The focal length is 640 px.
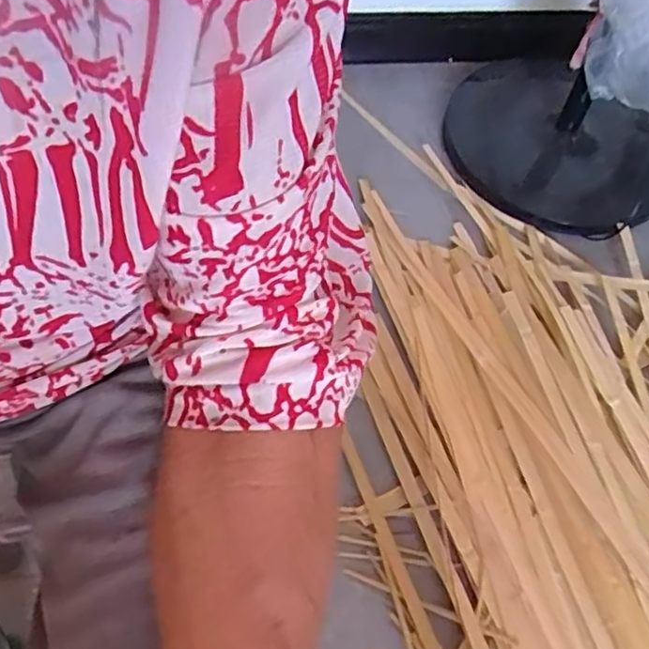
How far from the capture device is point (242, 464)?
248 mm

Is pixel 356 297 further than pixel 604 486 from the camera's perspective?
No

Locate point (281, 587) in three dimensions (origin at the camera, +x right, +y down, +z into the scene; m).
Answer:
(-0.015, 0.095, 0.232)

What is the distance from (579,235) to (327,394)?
874 mm

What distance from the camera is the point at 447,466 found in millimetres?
741

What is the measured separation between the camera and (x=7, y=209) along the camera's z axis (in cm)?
23.7

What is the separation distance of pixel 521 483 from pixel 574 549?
89mm

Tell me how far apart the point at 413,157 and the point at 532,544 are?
2.029 ft

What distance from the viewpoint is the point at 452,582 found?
2.224 feet

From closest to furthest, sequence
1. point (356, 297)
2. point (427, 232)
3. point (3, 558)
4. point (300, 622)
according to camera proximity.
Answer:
point (300, 622) < point (356, 297) < point (3, 558) < point (427, 232)

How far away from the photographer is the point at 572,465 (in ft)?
2.433

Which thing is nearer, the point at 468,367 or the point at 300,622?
the point at 300,622

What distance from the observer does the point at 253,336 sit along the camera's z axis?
25.2 cm

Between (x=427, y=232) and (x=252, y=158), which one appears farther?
(x=427, y=232)

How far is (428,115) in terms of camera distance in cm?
111.7

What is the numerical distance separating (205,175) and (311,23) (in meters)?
0.056

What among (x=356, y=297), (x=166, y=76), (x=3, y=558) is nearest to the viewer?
(x=166, y=76)

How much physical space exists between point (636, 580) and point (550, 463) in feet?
0.480

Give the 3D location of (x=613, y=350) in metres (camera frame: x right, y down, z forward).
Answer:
(0.387, 0.035, 0.848)

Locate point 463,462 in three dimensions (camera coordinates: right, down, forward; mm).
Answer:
(161, 160, 741)

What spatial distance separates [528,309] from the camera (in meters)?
0.867

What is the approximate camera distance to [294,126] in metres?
0.216

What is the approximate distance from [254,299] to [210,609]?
4.42 inches
